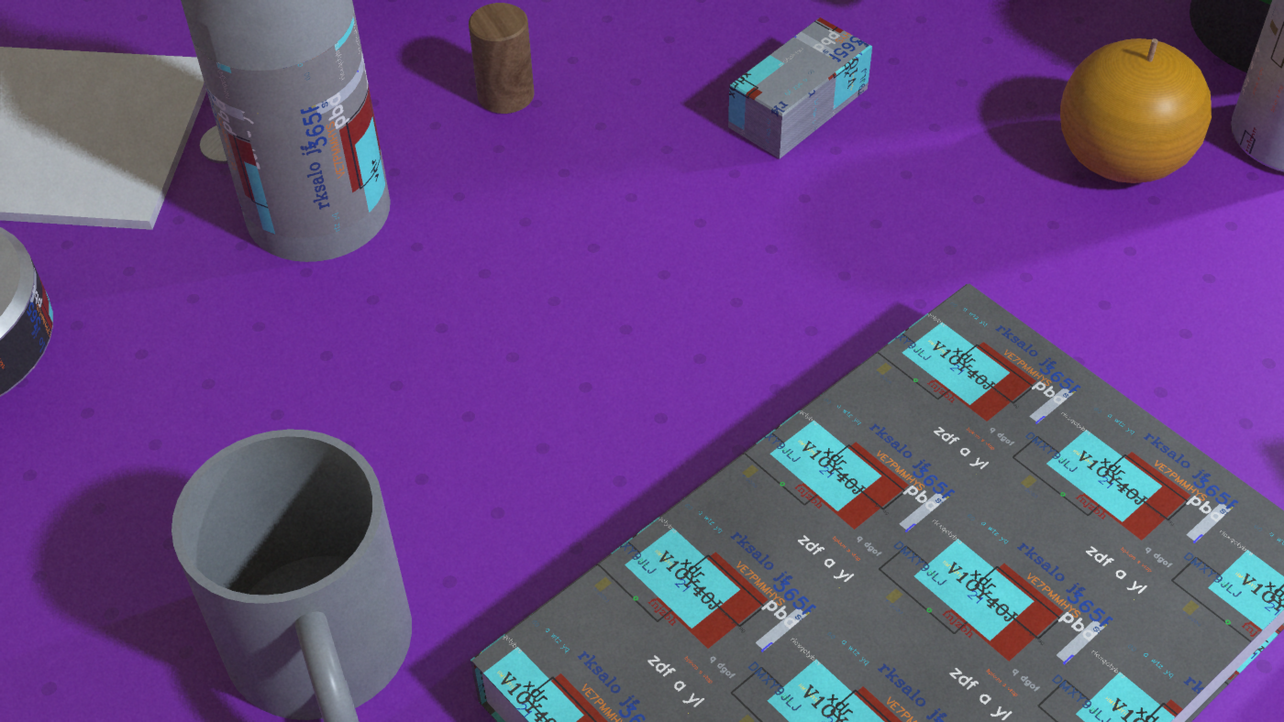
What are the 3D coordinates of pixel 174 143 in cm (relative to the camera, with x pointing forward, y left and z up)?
(75.2, 21.1, 9.8)

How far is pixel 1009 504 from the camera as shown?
59.0 cm

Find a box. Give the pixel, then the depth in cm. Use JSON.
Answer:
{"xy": [799, 87], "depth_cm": 73.6}

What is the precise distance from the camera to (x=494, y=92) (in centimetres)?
75.8

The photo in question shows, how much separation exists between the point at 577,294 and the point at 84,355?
0.665 feet

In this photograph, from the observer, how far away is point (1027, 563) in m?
0.575

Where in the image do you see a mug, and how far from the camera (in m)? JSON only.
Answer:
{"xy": [286, 542], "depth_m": 0.602}

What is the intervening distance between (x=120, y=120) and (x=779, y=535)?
0.378 meters

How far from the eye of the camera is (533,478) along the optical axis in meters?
0.638

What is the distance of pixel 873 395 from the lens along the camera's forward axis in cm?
62.2

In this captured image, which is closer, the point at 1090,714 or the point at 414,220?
the point at 1090,714

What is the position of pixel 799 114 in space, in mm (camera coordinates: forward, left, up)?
(736, -69, 109)

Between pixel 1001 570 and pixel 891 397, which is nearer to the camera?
pixel 1001 570

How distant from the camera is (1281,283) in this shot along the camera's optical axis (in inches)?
27.33

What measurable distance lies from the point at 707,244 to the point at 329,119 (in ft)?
0.550

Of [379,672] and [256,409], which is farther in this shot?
[256,409]

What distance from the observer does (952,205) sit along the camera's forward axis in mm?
726

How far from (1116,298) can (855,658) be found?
22.5cm

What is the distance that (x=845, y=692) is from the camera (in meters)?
0.545
